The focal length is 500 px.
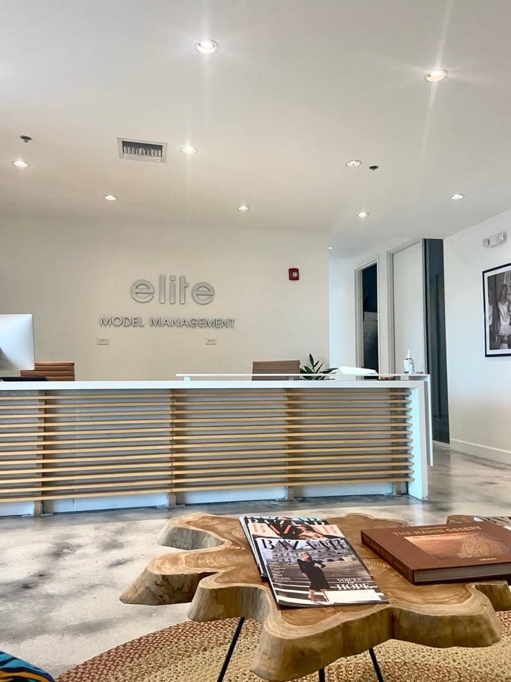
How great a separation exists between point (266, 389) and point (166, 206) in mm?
3045

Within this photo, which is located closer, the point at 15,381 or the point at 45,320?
the point at 15,381

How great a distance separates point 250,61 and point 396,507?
3.30m

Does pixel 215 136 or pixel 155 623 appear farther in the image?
pixel 215 136

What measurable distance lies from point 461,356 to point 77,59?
578cm

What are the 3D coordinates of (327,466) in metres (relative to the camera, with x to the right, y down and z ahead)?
(0.58, 1.02, 4.07)

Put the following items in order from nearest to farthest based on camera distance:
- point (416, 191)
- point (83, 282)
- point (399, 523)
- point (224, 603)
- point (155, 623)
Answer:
point (224, 603)
point (399, 523)
point (155, 623)
point (416, 191)
point (83, 282)

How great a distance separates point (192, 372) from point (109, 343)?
45.4 inches

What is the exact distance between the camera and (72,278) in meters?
6.53

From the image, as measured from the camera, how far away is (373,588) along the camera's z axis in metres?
1.02

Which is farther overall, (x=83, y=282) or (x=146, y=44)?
(x=83, y=282)

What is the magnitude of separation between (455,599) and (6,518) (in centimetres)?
341

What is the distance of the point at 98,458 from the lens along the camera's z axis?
3.64 m

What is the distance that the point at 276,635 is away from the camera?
2.76 feet

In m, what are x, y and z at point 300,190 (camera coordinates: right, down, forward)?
(0.49, -1.65, 5.51)

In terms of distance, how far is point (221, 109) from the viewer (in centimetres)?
383

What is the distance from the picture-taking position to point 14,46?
3119 millimetres

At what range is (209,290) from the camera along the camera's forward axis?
6.88m

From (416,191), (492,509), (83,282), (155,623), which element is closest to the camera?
(155,623)

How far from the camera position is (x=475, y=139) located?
4.29 meters

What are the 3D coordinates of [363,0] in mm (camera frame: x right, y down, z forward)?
(584, -1839, 2719)

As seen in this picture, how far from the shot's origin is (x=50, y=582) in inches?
94.7

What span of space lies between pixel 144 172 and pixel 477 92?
119 inches
